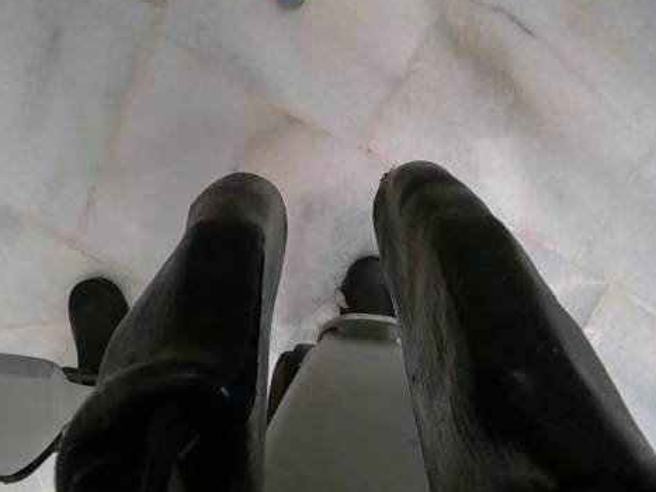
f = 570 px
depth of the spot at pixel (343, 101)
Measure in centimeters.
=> 62.5 centimeters
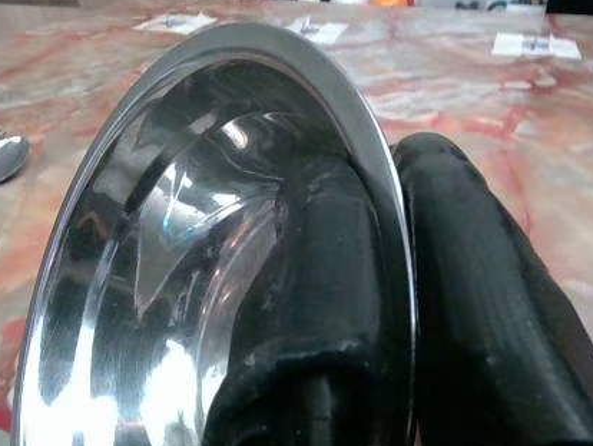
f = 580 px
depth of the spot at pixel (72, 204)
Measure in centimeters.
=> 17.9 centimeters
